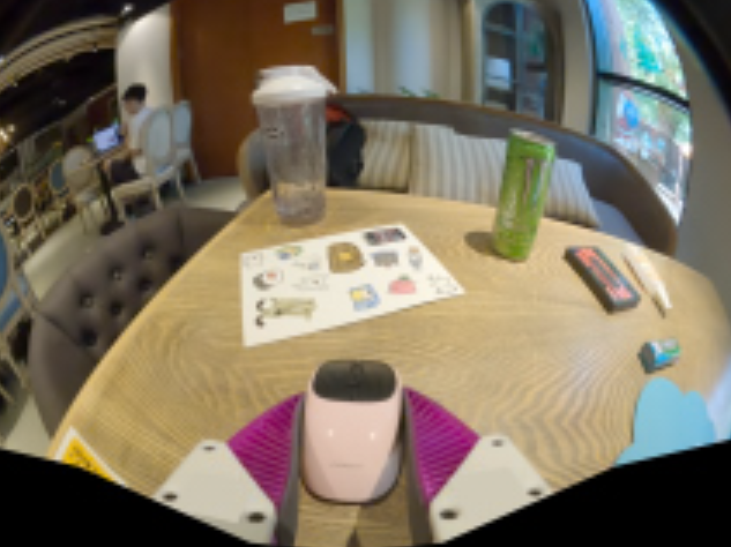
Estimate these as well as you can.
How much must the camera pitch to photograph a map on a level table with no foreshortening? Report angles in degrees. 53
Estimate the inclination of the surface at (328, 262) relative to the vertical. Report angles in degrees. 89
